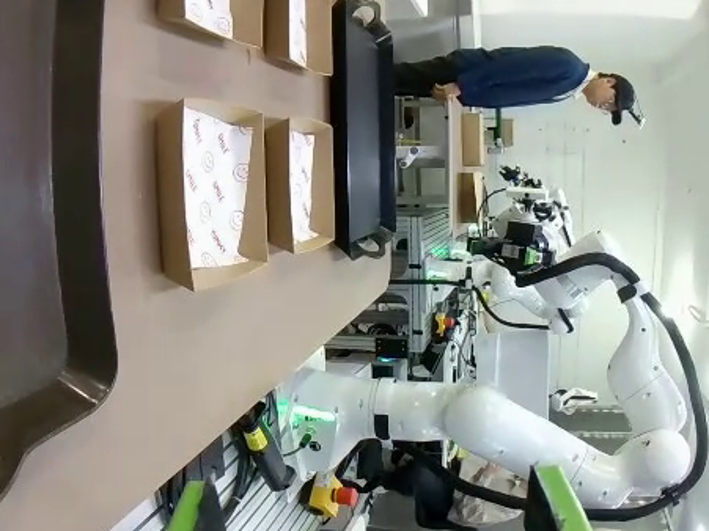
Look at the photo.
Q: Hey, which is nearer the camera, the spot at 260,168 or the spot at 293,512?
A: spot at 260,168
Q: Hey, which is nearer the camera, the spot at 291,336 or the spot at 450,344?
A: spot at 291,336
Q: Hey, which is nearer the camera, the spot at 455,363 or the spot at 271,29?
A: spot at 271,29
